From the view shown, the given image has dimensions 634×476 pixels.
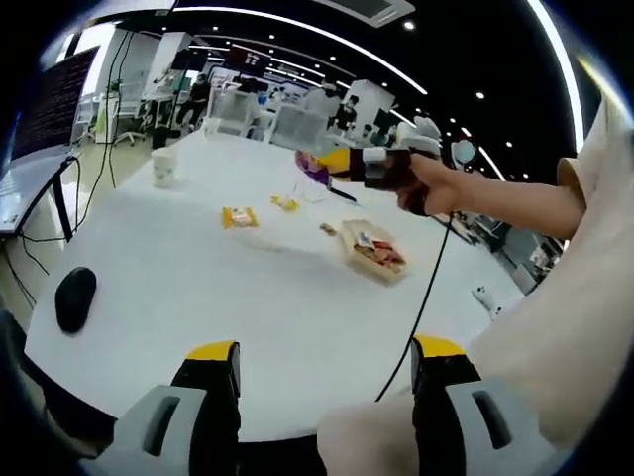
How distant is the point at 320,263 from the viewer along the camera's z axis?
0.420 metres

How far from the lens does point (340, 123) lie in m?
3.705

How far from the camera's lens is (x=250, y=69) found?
191.4 centimetres

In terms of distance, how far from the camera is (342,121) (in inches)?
145.33

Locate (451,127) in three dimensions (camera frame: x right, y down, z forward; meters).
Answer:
(3.579, -3.205, 4.325)

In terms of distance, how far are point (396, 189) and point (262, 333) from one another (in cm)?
28.9

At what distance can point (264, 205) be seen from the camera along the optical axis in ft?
1.655

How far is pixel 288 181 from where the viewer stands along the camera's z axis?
691 mm

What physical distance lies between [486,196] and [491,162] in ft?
21.160

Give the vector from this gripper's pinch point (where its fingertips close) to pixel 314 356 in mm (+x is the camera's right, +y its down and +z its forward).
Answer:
(-7, 101, 130)

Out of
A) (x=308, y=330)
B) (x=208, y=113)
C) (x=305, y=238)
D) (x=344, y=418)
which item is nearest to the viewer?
(x=344, y=418)

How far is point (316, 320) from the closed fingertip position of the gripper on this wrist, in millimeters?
193

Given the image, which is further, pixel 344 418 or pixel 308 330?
pixel 308 330

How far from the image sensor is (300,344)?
0.262 metres

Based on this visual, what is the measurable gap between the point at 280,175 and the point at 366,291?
1.704 feet

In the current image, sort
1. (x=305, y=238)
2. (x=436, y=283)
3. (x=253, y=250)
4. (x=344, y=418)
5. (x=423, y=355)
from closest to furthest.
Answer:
(x=423, y=355) → (x=344, y=418) → (x=253, y=250) → (x=305, y=238) → (x=436, y=283)

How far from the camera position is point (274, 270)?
0.353 m

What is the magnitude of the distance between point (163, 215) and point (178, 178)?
0.184 m

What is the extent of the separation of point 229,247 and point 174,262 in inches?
4.12

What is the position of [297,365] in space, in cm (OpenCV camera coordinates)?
(-3.0, 15.5, 23.5)

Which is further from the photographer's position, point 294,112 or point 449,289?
point 294,112

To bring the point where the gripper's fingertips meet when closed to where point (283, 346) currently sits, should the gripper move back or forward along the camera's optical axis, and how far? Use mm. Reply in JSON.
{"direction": "forward", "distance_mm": 126}

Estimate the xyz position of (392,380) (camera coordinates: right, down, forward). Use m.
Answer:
(0.109, 0.209, 0.260)

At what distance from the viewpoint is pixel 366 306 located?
0.372 metres

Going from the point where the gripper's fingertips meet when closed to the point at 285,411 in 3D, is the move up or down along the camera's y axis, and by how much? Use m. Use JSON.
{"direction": "down", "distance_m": 0.139}

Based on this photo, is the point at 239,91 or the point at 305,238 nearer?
the point at 305,238

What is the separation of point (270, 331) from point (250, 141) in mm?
1006
